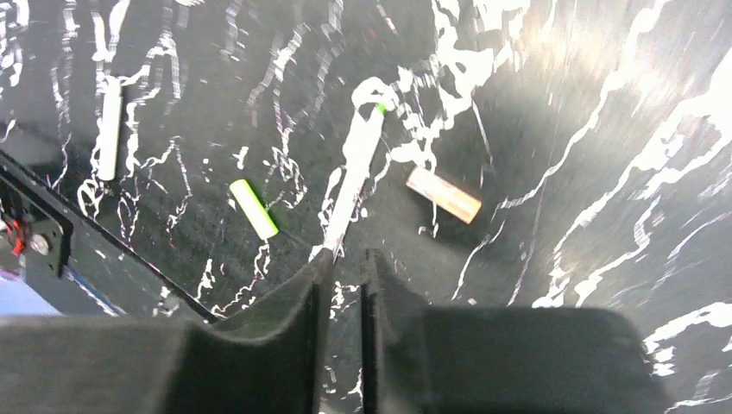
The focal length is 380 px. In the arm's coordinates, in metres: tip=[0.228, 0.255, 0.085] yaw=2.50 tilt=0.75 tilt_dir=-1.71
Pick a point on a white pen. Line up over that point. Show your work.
White pen: at (354, 172)
Spot straight below the gripper: (401, 213)
Error right in the image ≈ -0.028 m
Error up in the image ≈ 0.021 m
Image right, in the arm's axes = (cos(yaw), sin(yaw)) = (cos(2.50), sin(2.50)) = (-0.801, 0.598)
Image up, in the arm's axes = (-sin(yaw), cos(yaw)) = (-0.598, -0.801)
Move = error right × image right + error up × image up = -0.028 × (-0.801, 0.598) + 0.021 × (-0.598, -0.801) = (0.010, -0.034) m
New position = tip + move = (0.228, 0.255) + (0.010, -0.034) = (0.238, 0.221) m
Length of the move = √(0.010² + (-0.034)²) = 0.035 m
Lined up before the move (within 0.02 m)? 0.035 ≥ 0.02, so no
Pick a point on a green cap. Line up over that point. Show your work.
Green cap: at (253, 209)
Spot straight below the gripper: (401, 213)
Error right in the image ≈ -0.096 m
Error up in the image ≈ -0.005 m
Image right, in the arm's axes = (cos(yaw), sin(yaw)) = (cos(2.50), sin(2.50)) = (-0.801, 0.598)
Image up, in the arm's axes = (-sin(yaw), cos(yaw)) = (-0.598, -0.801)
Move = error right × image right + error up × image up = -0.096 × (-0.801, 0.598) + (-0.005) × (-0.598, -0.801) = (0.080, -0.053) m
New position = tip + move = (0.228, 0.255) + (0.080, -0.053) = (0.308, 0.202) m
Length of the move = √(0.080² + (-0.053)²) = 0.096 m
Lined up before the move (within 0.02 m)? 0.096 ≥ 0.02, so no
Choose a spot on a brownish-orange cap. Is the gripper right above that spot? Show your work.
Brownish-orange cap: at (444, 195)
Spot straight below the gripper: (401, 213)
Error right in the image ≈ 0.024 m
Error up in the image ≈ 0.013 m
Image right, in the arm's axes = (cos(yaw), sin(yaw)) = (cos(2.50), sin(2.50)) = (-0.801, 0.598)
Image up, in the arm's axes = (-sin(yaw), cos(yaw)) = (-0.598, -0.801)
Move = error right × image right + error up × image up = 0.024 × (-0.801, 0.598) + 0.013 × (-0.598, -0.801) = (-0.027, 0.004) m
New position = tip + move = (0.228, 0.255) + (-0.027, 0.004) = (0.201, 0.259) m
Length of the move = √((-0.027)² + 0.004²) = 0.027 m
Lined up (within 0.02 m)? 0.027 ≥ 0.02, so no
